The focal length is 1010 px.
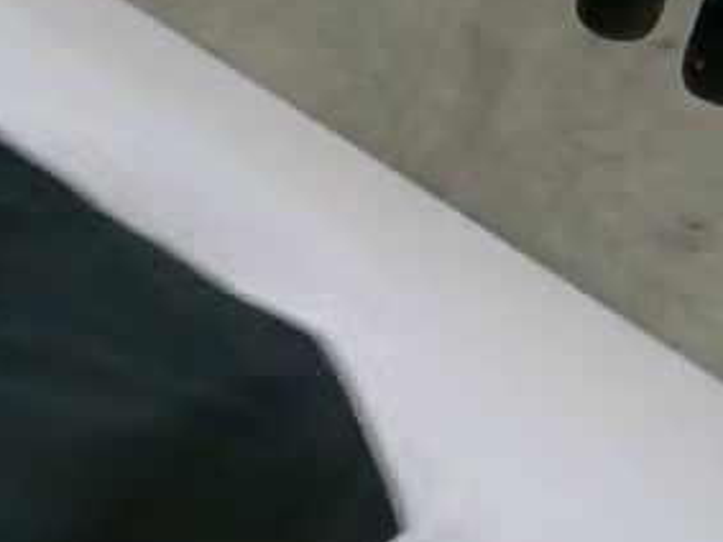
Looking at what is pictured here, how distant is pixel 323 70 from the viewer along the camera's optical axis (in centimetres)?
77.9

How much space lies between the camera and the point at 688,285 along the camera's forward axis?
68.2 cm

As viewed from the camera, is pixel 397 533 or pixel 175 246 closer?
pixel 397 533

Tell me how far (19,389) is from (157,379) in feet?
0.118

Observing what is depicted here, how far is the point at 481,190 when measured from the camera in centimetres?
73.7

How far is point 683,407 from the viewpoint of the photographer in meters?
0.590

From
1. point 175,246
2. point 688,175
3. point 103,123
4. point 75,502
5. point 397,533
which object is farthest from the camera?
point 688,175

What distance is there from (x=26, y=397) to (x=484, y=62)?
1.818ft

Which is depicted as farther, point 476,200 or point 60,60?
point 476,200

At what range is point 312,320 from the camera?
44.9cm

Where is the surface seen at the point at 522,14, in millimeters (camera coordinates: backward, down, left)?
(-706, -175, -109)

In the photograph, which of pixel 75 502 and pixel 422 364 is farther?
pixel 422 364

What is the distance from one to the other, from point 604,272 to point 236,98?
0.288 m

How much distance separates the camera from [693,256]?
679mm

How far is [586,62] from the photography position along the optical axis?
0.692m

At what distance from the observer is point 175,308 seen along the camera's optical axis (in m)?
0.279

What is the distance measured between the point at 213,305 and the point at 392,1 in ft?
1.645

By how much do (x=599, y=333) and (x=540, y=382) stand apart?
138 mm

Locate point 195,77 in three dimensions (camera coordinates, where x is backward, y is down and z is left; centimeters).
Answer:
(-73.1, -13.9, 12.0)

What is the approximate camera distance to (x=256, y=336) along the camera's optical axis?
11.33 inches

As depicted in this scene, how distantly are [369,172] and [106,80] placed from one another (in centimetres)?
19.7

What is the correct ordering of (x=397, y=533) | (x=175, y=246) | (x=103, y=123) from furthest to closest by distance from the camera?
(x=103, y=123)
(x=175, y=246)
(x=397, y=533)

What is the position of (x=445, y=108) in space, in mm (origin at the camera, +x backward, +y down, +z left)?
(-740, -116, -60)
